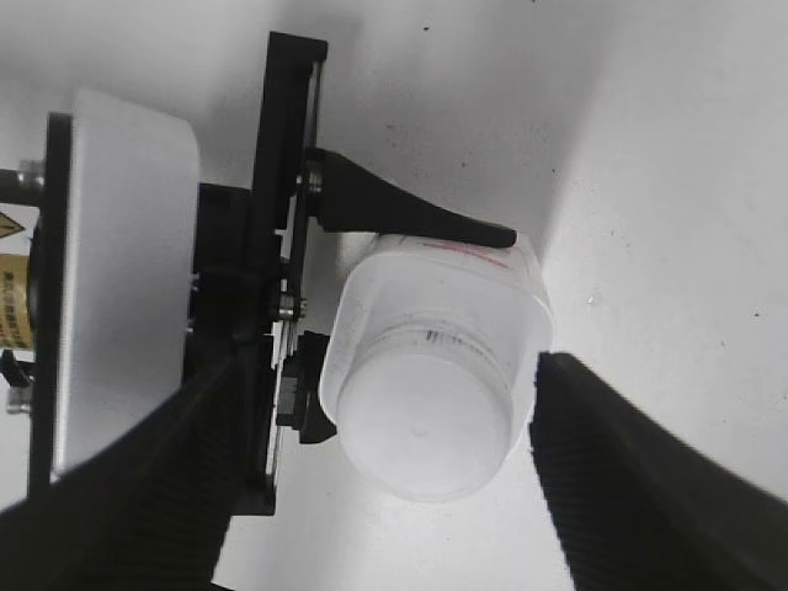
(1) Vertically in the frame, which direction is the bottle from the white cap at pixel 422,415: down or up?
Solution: Up
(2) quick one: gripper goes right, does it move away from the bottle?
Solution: No
